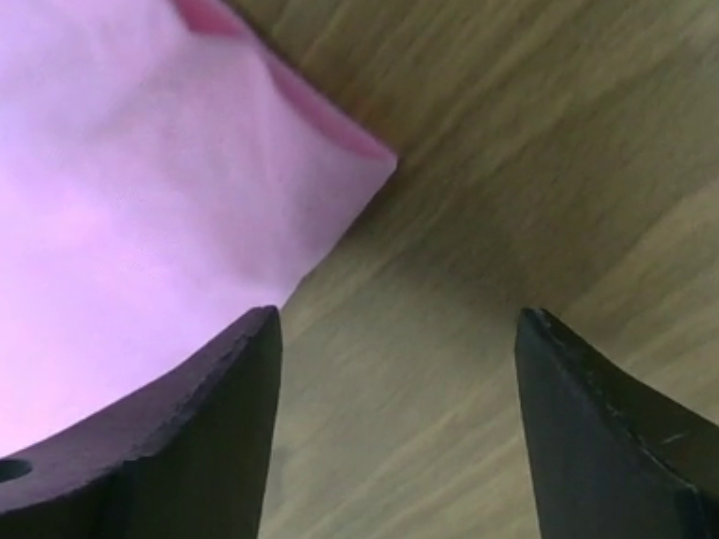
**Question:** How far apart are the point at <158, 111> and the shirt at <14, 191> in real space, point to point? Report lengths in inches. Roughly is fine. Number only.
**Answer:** 3

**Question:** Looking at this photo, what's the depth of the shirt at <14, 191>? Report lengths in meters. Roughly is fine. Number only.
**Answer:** 0.20

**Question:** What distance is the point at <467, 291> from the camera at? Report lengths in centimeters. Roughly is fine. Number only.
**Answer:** 15

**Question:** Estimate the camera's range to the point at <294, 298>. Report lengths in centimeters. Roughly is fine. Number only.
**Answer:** 17

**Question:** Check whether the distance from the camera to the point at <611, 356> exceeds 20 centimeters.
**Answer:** Nope

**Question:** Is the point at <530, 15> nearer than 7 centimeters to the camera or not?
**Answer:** Nope

